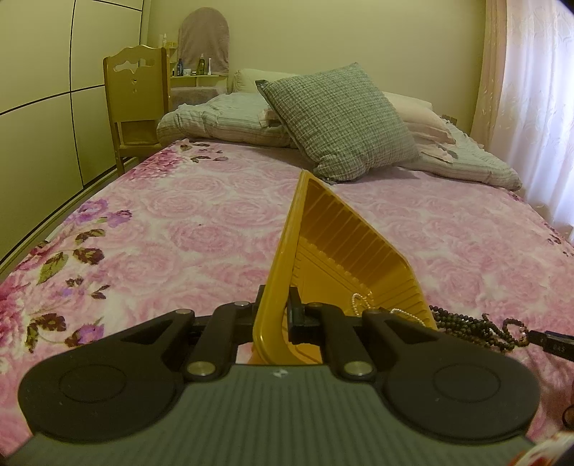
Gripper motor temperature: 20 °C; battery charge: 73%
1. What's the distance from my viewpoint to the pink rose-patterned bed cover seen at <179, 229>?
42.9 cm.
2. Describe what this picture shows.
A black gripper is in front of a tilted yellow container holding a beaded strand, on a bed with a flowery cover, more beaded items to the right, and cushions and a wooden chair behind.
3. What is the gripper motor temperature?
20 °C
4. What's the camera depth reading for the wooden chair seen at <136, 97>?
106.9 cm.
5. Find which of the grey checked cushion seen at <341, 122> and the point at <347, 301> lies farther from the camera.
The grey checked cushion seen at <341, 122>.
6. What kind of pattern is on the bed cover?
A floral pattern
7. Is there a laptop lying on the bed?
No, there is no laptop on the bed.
